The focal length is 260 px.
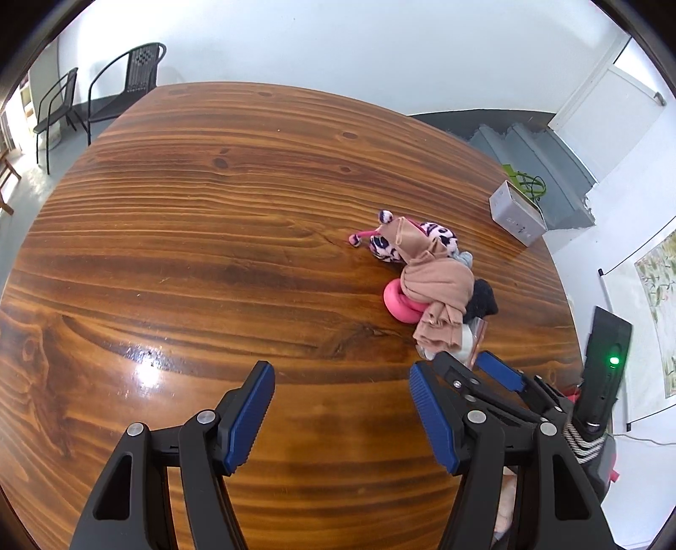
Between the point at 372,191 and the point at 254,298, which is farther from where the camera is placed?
the point at 372,191

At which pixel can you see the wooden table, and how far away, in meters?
(190, 220), 0.236 meters

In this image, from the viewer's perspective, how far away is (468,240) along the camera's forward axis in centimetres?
34.9

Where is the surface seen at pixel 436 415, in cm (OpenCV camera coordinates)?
(3.3, 4.1, 7.9)

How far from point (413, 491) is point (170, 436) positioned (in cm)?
21.2

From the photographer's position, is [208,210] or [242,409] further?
[208,210]

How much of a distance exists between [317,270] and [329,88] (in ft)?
5.637

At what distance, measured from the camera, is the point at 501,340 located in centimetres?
28.5

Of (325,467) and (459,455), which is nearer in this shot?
(459,455)

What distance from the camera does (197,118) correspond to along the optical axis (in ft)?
1.040

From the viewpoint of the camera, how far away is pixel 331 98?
1.487ft

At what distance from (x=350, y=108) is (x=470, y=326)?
1.618 ft

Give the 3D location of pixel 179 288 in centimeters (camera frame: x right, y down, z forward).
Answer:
(-14.8, -0.9, 20.4)

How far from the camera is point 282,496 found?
6.14 inches

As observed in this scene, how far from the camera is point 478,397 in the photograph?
0.144m

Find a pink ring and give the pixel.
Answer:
(399,303)

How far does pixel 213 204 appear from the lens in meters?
0.252

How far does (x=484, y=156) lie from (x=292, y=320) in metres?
0.692

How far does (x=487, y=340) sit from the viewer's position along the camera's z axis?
0.914 ft
